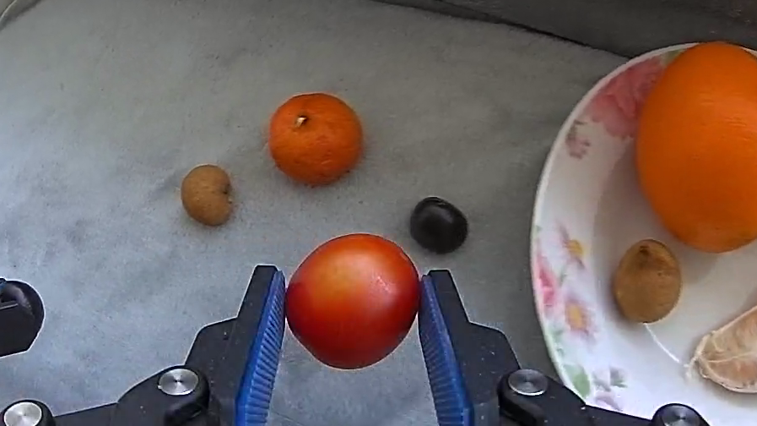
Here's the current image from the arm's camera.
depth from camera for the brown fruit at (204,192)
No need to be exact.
23 cm
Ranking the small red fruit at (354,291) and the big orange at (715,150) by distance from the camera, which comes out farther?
The big orange
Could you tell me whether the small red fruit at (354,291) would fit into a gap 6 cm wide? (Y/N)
Y
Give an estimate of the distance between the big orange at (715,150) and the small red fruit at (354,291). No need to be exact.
13 cm
